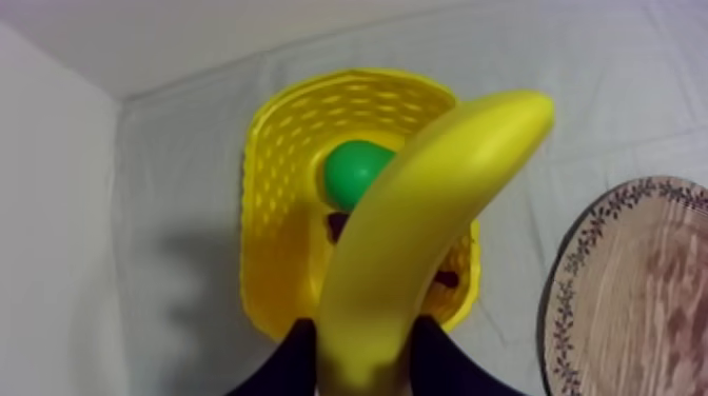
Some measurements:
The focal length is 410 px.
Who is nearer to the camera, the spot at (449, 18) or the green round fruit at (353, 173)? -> The green round fruit at (353, 173)
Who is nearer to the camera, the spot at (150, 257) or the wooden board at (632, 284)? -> The wooden board at (632, 284)
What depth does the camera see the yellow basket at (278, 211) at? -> 37.7 centimeters
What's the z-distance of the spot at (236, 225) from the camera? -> 44.5 centimeters
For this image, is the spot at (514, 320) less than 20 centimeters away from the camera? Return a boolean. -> False
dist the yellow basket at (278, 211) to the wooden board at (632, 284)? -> 38.2 centimeters
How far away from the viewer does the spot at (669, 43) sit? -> 40.2 centimeters
